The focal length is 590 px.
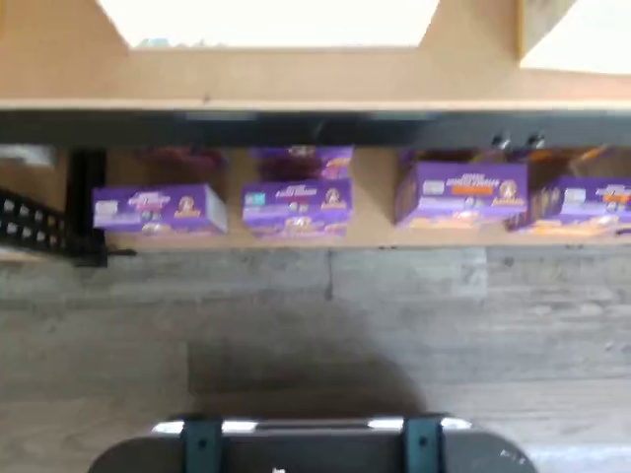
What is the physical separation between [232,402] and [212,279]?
0.21 meters

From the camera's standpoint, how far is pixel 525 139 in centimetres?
34.4

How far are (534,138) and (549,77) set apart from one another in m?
0.05

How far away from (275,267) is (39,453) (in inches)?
19.12

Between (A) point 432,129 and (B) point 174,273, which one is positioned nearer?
(A) point 432,129

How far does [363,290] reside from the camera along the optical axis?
100.6 cm

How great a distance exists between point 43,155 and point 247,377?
468mm

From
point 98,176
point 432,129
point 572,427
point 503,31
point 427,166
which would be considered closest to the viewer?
point 503,31

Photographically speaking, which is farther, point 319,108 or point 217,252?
point 217,252

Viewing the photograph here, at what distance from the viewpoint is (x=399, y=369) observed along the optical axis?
99.3 centimetres

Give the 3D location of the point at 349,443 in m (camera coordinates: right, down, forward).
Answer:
(0.028, 0.216, 0.656)

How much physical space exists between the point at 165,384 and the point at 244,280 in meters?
0.21

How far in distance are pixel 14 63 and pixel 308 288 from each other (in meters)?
0.74

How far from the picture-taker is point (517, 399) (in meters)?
0.99

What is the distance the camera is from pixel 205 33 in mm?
276

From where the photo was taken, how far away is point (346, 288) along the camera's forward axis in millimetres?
1006

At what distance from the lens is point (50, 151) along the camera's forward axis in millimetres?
910

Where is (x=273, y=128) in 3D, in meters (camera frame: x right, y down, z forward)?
(-0.027, -0.065, 0.324)

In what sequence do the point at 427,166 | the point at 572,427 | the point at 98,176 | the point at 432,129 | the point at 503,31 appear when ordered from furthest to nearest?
the point at 572,427 > the point at 98,176 > the point at 427,166 > the point at 432,129 > the point at 503,31

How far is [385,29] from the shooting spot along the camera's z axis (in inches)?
10.80

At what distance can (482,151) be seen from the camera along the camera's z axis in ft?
2.86

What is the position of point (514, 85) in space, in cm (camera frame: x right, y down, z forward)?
(9.3, -7.9, 29.2)

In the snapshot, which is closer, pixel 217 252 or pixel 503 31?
pixel 503 31
